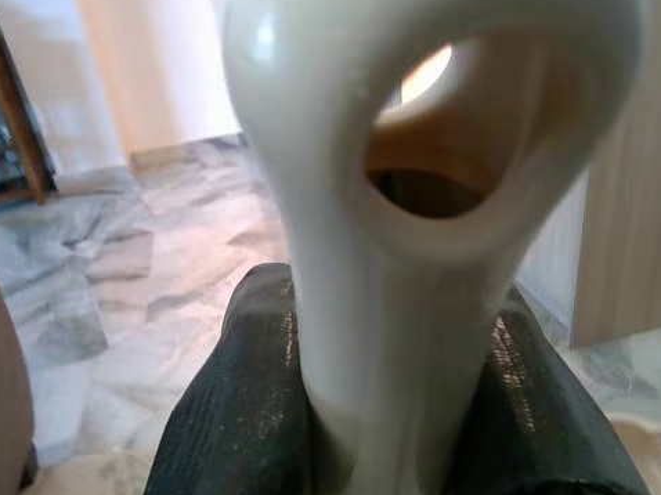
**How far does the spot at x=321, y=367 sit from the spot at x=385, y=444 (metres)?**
0.012 metres

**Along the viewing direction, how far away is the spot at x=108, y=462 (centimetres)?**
110.3 centimetres

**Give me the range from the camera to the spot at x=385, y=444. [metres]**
0.064 metres

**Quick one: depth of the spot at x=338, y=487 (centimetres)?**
7.1 centimetres

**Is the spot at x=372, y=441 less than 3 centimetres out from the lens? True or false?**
False

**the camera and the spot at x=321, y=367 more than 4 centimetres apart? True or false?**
True

